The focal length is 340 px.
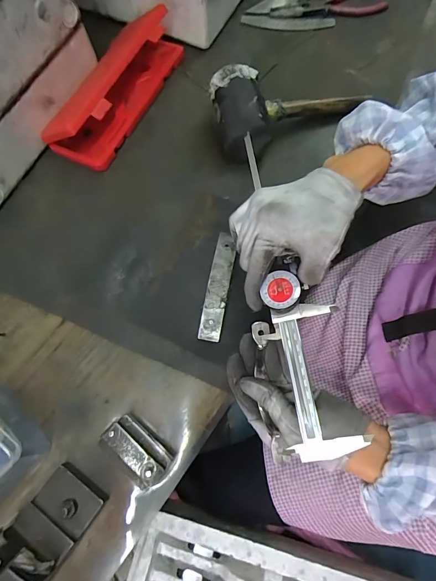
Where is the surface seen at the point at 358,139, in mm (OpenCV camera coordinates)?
(129, -139, 316)

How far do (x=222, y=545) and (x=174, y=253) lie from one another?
40.8 centimetres

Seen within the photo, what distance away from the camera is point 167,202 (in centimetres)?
48.4

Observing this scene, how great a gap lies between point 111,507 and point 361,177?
415 mm

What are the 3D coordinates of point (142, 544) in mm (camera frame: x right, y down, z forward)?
(-104, 350, 473)

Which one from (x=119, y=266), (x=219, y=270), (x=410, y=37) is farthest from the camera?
(x=410, y=37)

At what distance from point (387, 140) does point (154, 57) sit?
0.437 metres

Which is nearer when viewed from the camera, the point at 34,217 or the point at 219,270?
the point at 219,270

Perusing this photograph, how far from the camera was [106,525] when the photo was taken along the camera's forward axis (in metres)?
0.366

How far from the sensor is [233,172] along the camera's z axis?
497mm

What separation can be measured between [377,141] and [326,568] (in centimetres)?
53.1

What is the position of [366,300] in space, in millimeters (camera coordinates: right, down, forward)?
(217, 15, 502)

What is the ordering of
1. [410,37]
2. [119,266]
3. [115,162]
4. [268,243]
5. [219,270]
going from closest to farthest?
[268,243], [219,270], [119,266], [115,162], [410,37]

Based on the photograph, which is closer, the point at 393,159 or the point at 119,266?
the point at 393,159

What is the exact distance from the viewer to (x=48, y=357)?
41.9cm

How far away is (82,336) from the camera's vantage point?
1.403 ft

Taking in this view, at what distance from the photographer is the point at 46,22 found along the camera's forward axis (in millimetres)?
424

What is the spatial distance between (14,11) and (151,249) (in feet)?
0.988

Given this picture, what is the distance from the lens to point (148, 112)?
0.523 metres

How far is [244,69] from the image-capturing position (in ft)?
1.549

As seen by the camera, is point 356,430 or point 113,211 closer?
point 356,430

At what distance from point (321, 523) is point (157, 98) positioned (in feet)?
2.182

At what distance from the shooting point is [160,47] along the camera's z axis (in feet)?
1.828
